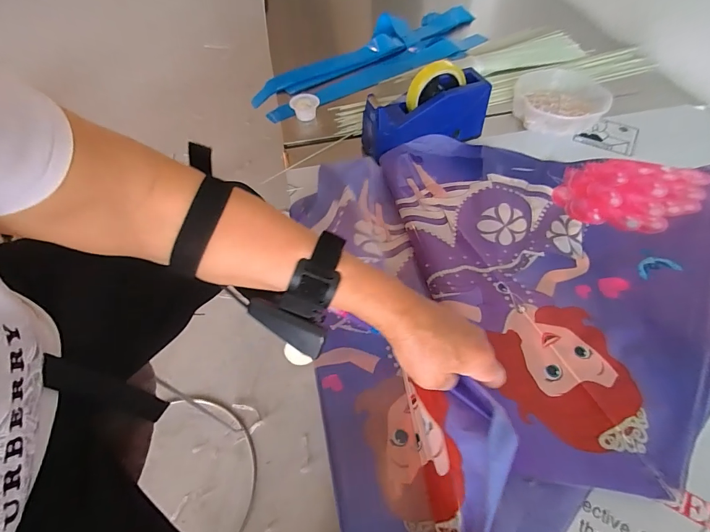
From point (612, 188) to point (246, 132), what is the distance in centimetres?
128.1

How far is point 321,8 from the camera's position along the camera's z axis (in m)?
1.12

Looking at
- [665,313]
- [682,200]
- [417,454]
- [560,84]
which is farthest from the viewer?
[560,84]

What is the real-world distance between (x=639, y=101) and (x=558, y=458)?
0.69 m

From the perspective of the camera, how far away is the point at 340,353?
42.1 centimetres

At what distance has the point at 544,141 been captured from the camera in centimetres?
62.0

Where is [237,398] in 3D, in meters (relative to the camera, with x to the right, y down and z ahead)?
(-0.268, 0.304, 0.826)

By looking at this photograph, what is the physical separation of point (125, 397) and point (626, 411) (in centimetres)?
51.1

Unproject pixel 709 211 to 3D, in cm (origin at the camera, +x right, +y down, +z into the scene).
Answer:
(50.4, -7.8, 51.2)

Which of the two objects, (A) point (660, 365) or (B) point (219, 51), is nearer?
(A) point (660, 365)

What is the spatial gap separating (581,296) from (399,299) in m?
0.29

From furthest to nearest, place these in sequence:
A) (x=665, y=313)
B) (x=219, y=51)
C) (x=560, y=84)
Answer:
1. (x=219, y=51)
2. (x=560, y=84)
3. (x=665, y=313)

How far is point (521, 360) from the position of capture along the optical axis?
0.39m

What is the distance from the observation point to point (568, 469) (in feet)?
1.10

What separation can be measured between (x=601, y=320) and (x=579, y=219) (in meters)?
0.17

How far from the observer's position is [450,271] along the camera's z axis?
18.06 inches

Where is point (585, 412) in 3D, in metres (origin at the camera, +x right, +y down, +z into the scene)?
(0.231, 0.147, 0.361)

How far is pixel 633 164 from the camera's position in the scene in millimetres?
590

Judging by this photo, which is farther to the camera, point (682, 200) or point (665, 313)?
point (682, 200)

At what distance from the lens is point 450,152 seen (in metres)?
0.61

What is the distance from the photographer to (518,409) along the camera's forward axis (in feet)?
1.18

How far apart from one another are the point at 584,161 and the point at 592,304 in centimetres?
28.9
